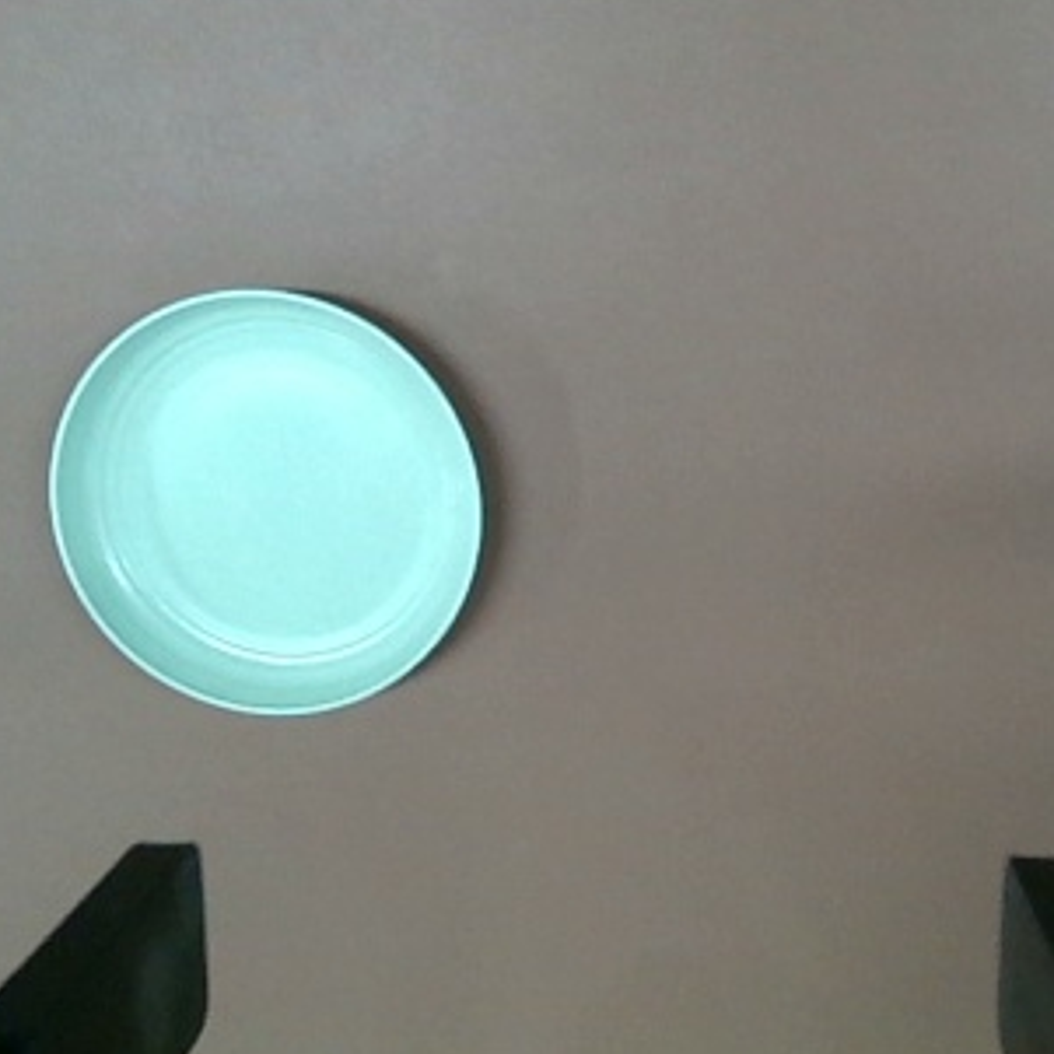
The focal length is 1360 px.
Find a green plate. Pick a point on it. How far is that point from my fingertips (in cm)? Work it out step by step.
Where the fingertips would meet: at (604, 923), depth: about 16.4 cm
Green plate: at (271, 502), depth: about 63.7 cm
Forward = object depth - fingertip depth = 63.7 - 16.4 = 47.3 cm
Right of the fingertips: about -18.6 cm
Down from the fingertips: about -1.9 cm
Straight-line distance = sqrt(forward^2 + right^2 + down^2) = sqrt(47.3^2 + (-18.6)^2 + (-1.9)^2) = 50.9 cm
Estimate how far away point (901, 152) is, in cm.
60.2
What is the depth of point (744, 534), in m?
0.635
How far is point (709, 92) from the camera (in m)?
0.600
